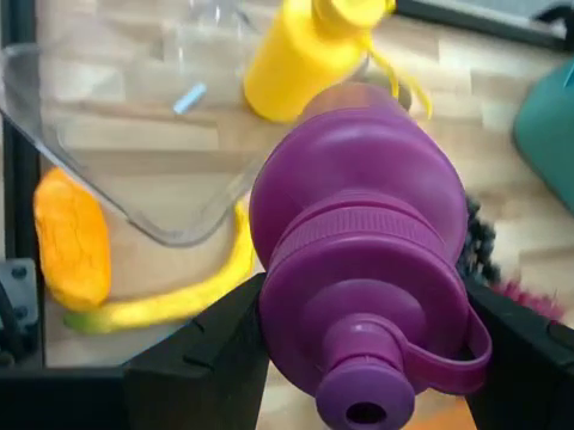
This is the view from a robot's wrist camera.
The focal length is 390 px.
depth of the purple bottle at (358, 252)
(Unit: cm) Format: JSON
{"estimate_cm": 8}
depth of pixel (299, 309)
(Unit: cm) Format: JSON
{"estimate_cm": 8}
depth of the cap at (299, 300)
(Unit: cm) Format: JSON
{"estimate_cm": 8}
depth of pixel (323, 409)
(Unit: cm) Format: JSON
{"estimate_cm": 7}
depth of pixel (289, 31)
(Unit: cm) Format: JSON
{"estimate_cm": 29}
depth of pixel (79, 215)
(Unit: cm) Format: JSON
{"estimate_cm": 32}
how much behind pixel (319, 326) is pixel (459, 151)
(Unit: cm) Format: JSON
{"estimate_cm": 42}
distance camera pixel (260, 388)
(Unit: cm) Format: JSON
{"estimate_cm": 9}
